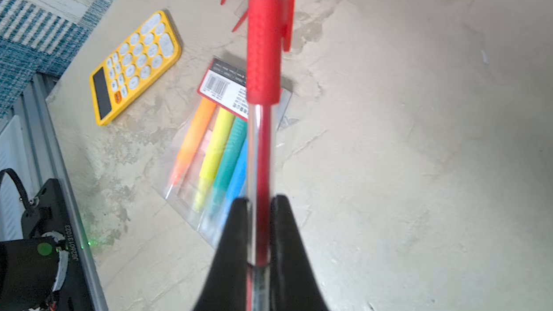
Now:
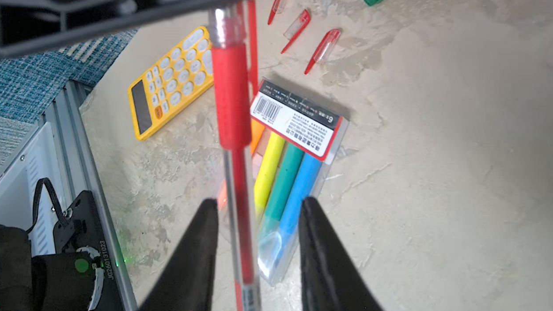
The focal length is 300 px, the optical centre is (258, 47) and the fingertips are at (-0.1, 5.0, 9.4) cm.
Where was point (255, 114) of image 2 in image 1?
[205, 92]
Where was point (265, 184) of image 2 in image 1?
[214, 158]
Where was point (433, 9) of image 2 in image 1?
out of view
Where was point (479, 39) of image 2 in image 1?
[408, 5]
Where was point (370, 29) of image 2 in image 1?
[313, 3]
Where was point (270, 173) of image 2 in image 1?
[219, 147]
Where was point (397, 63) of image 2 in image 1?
[336, 34]
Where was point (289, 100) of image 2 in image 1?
[236, 76]
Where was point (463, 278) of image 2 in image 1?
[387, 229]
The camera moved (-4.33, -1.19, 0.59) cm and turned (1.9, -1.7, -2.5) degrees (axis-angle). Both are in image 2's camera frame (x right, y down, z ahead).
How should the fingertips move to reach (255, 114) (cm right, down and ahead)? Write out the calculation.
In image 1: (205, 92)
Lens distortion: small
Without the rotation = (205, 92) rotated by (-1.9, 1.7, 2.5) degrees = (212, 100)
Parallax in x = 212 − 255 = -43 px
Pixels from centre = 212 − 258 = -46 px
Depth = (focal length × move right − pixels from centre × move ahead) / parallax = (300 × (-4.33) − (-46) × 0.59) / (-43) = (-1299 − (-27.14)) / (-43) = -1271.86 / (-43) = 29.6 cm
Right of the camera ≈ -0.4 cm
Down from the camera ≈ 6.2 cm
From the fingertips = (right, down, depth) − fingertips = (-0.4, 6.2, 29.6) − (-0.1, 5.0, 9.4) = (-0.3, 1.2, 20.2) cm
If I closed now, would that point be between the fingertips? no
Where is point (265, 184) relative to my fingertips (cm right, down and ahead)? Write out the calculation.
In image 1: (214, 158)
Lens distortion: small
Without the rotation = (214, 158) rotated by (-1.9, 1.7, 2.5) degrees = (217, 167)
Parallax in x = 217 − 265 = -48 px
Pixels from centre = 217 − 258 = -41 px
Depth = (focal length × move right − pixels from centre × move ahead) / parallax = (300 × (-4.33) − (-41) × 0.59) / (-48) = (-1299 − (-24.19)) / (-48) = -1274.81 / (-48) = 26.6 cm
Right of the camera ≈ 0.6 cm
Down from the camera ≈ 11.4 cm
From the fingertips = (right, down, depth) − fingertips = (0.6, 11.4, 26.6) − (-0.1, 5.0, 9.4) = (0.7, 6.4, 17.2) cm
If I closed now, would that point be between the fingertips? no
